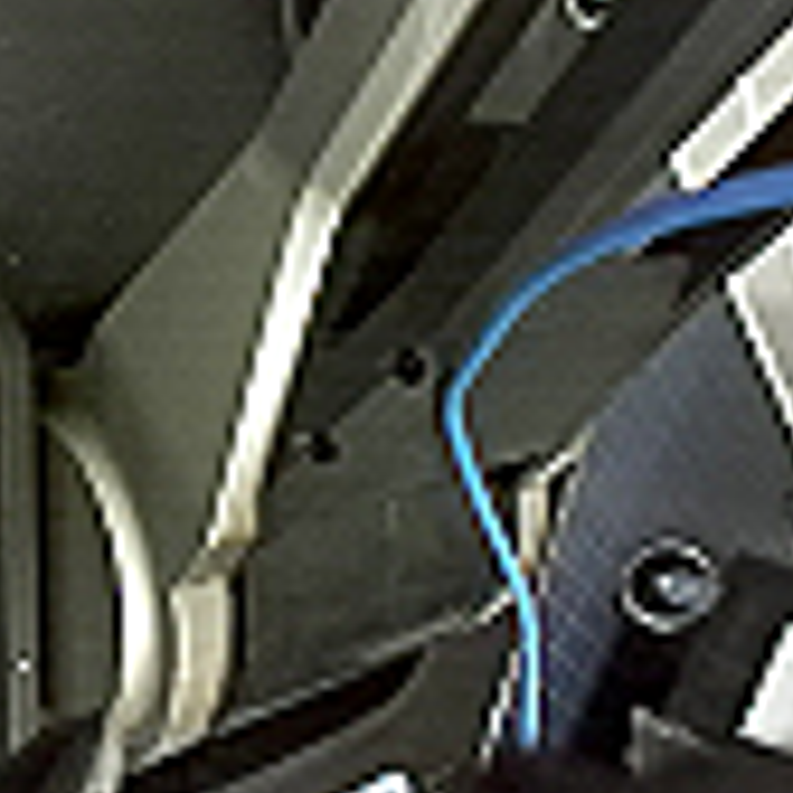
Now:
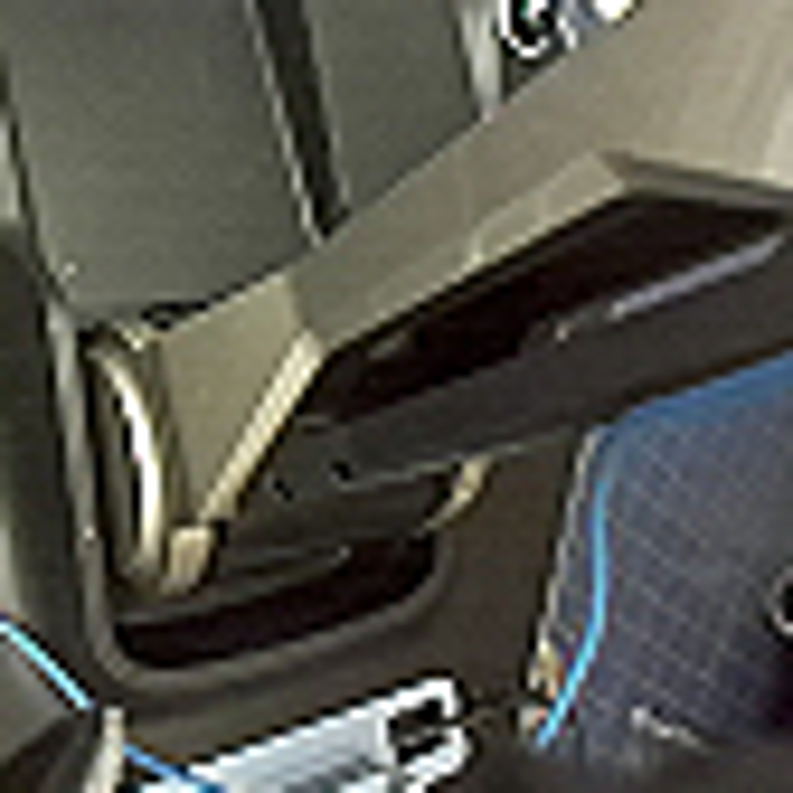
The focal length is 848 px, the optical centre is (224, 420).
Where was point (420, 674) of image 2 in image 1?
[378, 769]
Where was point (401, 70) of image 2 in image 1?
hidden
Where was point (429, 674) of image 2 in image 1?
[385, 769]
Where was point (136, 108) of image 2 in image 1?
[115, 26]
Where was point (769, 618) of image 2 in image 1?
[618, 599]
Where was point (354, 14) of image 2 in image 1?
out of view
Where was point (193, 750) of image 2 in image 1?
out of view
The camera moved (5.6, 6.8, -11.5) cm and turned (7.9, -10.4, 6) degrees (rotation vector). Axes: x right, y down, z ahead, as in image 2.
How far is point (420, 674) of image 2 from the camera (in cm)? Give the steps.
Match in image 1: (378, 769)
Lens distortion: small
With the camera's turn undone = (378, 769) rotated by (-7.9, 10.4, -6) degrees = (610, 911)
Parallax in y = 911 - 674 = 237 px
Pixels from centre = 911 - 420 = 491 px
Depth = (focal length * move down - pixels from centre * move ahead) / parallax = (848 * 6.8 - 491 * (-11.5)) / 237 = (5766.4 - (-5646.5)) / 237 = 11412.9 / 237 = 48.2 cm
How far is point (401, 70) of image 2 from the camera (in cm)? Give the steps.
Match in image 1: hidden, so can't triangulate
Depth by eye: about 52.9 cm
